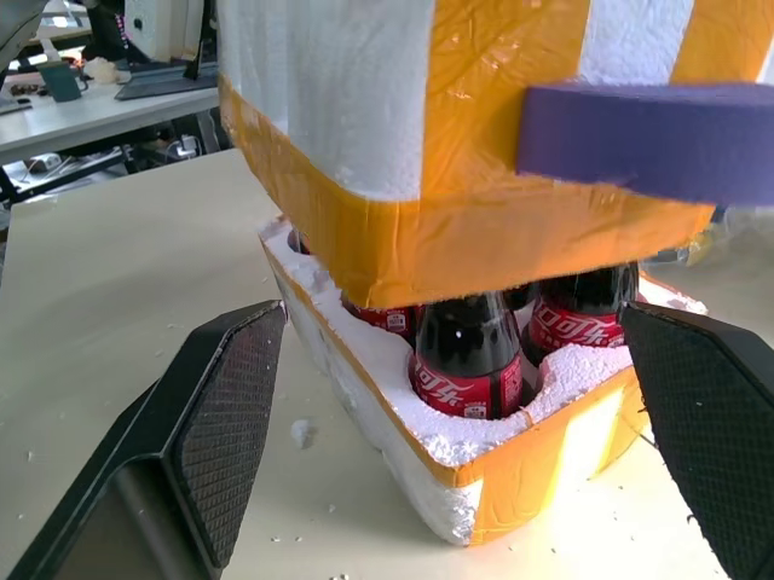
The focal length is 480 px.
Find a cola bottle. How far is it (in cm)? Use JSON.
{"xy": [466, 361], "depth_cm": 19.3}
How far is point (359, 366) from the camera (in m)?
0.242
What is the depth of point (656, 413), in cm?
8.7
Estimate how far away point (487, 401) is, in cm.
20.1
